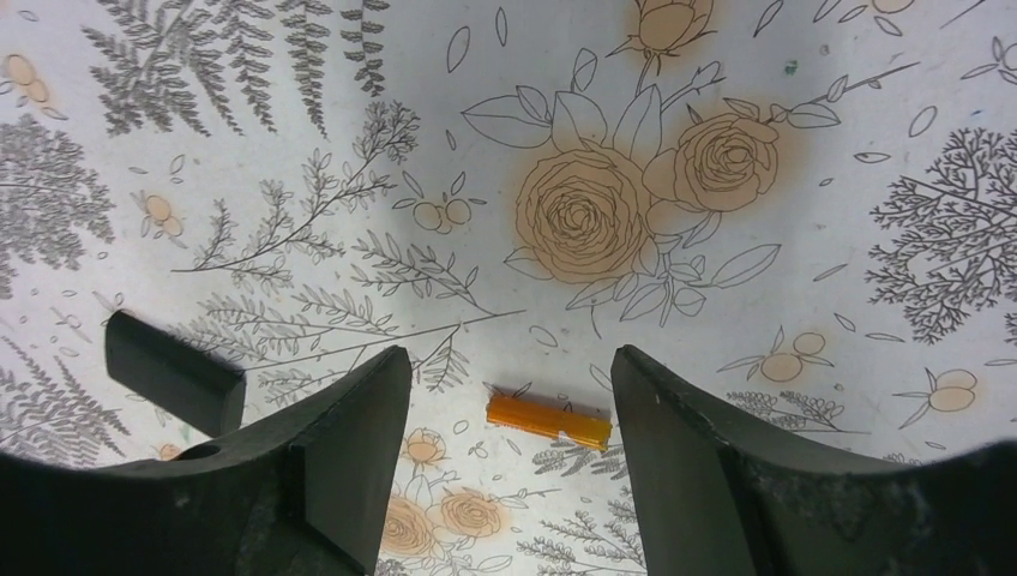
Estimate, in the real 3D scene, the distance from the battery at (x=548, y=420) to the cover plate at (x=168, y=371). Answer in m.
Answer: Best guess: 0.161 meters.
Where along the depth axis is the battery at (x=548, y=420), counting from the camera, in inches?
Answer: Somewhere near 7.3 inches.
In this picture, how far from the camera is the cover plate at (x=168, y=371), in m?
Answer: The depth is 0.216 meters.
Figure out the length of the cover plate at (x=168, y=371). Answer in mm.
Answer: 66 millimeters end to end.
